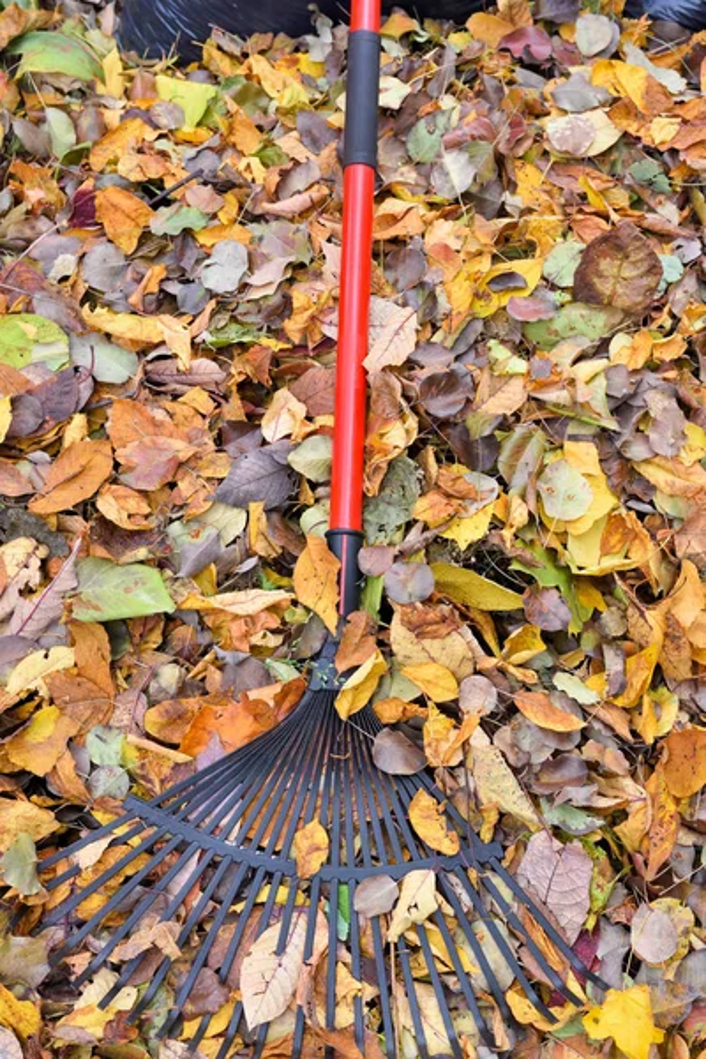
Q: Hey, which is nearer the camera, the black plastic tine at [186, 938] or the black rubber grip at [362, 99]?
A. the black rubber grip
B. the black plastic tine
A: B
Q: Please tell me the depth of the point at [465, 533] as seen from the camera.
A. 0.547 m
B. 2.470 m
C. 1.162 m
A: C
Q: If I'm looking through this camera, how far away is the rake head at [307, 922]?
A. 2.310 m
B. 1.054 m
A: B
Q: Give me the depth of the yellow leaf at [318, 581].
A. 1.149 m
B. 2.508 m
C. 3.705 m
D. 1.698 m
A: A
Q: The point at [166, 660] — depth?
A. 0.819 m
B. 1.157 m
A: B
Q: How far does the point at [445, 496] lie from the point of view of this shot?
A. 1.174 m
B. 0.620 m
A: A
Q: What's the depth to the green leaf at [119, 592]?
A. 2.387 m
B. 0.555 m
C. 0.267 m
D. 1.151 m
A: D
